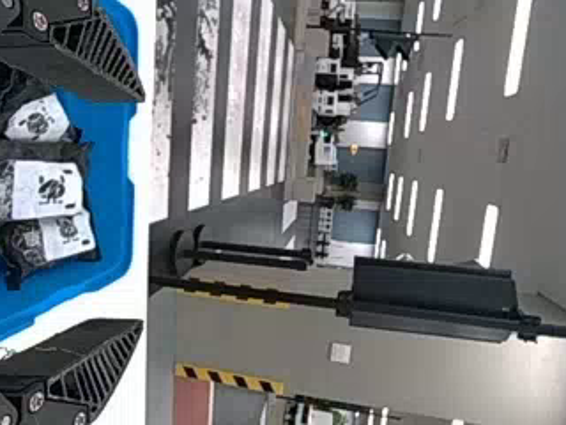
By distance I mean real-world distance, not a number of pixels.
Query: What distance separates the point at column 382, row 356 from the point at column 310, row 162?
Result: It comes to 7.37 m.
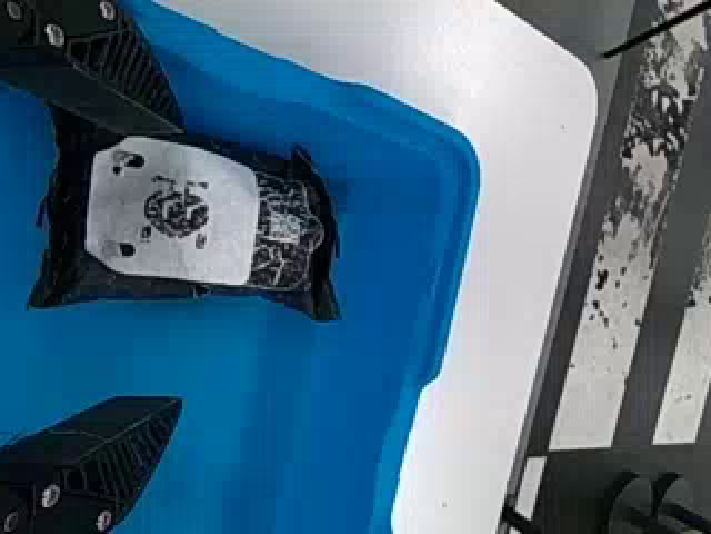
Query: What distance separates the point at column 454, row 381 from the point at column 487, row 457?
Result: It comes to 0.08 m.
